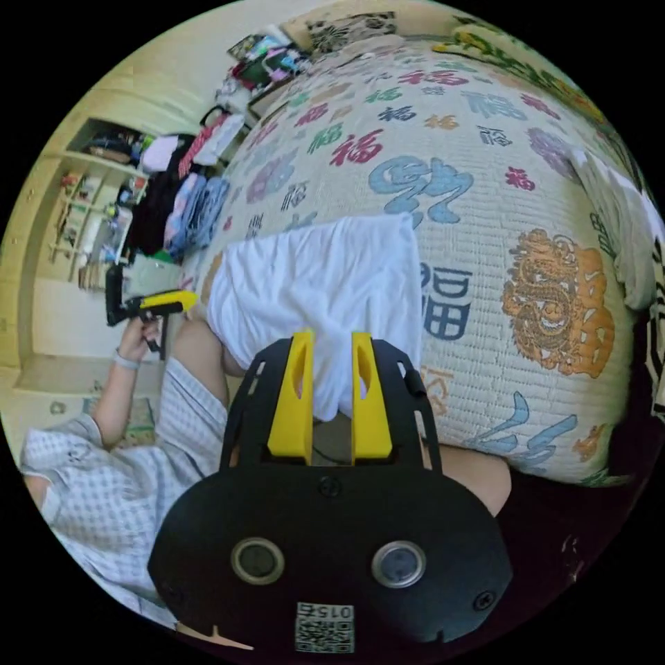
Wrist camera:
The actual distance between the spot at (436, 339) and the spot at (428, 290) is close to 2.2 inches.
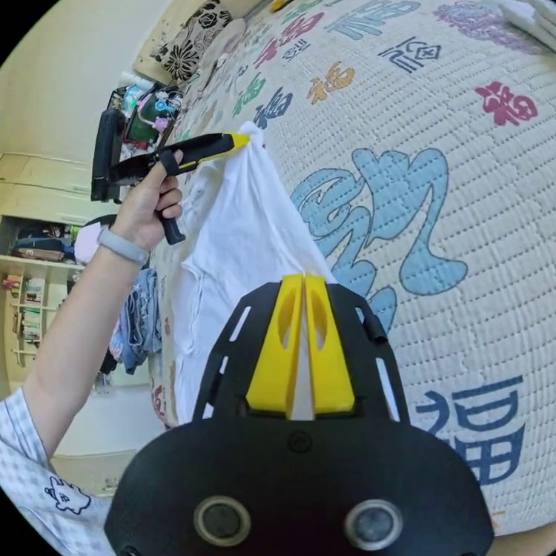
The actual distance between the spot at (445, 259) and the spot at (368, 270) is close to 2.0 inches.
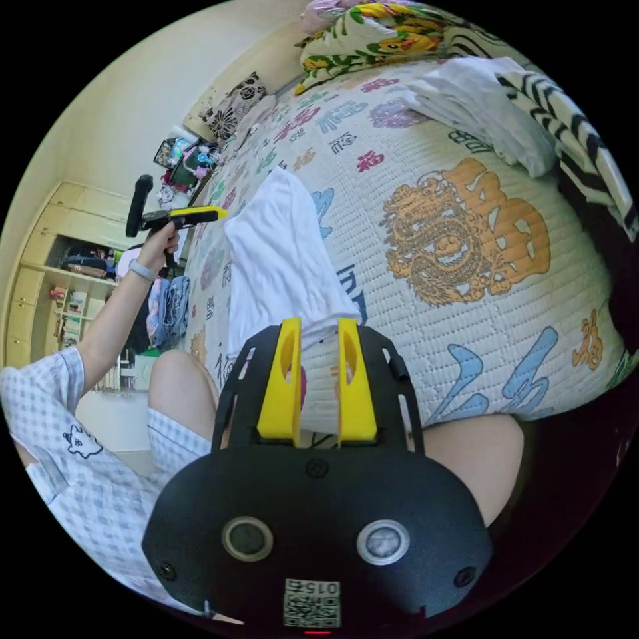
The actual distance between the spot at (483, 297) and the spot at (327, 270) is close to 6.7 inches.
